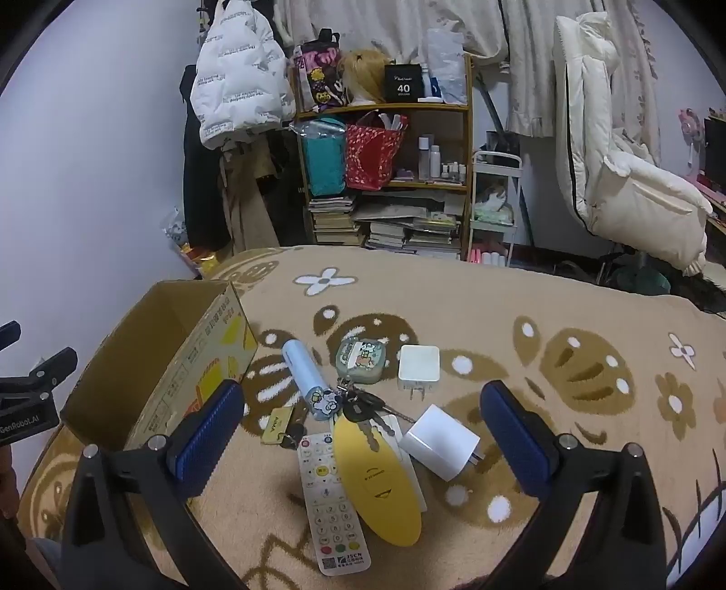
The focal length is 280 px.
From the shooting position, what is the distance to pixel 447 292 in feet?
1.453

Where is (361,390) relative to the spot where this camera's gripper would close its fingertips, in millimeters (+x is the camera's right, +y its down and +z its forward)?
(-3, 62, 169)

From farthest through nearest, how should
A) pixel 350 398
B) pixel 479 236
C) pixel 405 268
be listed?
pixel 479 236, pixel 405 268, pixel 350 398

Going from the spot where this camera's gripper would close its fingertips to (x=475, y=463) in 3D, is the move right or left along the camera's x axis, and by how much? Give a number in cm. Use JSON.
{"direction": "right", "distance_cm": 10.9}

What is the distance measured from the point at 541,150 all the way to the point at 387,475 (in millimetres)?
1396

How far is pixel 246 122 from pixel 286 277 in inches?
23.20

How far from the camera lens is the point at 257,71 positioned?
656 mm

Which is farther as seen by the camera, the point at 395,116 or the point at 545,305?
the point at 395,116

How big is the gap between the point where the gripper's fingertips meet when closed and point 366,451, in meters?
0.144

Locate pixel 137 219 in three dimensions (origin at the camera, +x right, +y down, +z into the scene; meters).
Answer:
(-0.976, -0.351, 0.880)

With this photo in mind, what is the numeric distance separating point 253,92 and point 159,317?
2.576 ft

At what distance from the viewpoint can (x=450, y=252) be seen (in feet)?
3.868

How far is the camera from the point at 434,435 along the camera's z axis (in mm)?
225

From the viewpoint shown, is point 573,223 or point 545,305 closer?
point 545,305

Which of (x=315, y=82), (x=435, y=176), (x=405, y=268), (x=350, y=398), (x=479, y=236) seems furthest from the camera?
(x=479, y=236)

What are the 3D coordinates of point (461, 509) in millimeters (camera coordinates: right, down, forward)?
(89, 188, 189)

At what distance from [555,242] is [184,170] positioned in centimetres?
181.2

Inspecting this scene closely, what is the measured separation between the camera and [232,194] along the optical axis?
3.362 ft

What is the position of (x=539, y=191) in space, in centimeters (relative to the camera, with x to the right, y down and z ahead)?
(86.2, -53.6, 109.2)

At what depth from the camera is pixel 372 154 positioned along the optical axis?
0.920 m

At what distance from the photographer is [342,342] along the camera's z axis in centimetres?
36.9

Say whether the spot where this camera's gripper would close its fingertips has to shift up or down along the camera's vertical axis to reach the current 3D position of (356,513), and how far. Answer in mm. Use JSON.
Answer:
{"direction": "down", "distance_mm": 144}

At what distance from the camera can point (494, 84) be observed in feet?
2.836

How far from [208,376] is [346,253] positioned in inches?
15.40

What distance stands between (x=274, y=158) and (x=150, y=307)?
1.030 meters

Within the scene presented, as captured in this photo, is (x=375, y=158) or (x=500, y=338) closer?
(x=500, y=338)

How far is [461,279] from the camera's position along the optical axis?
47.4 cm
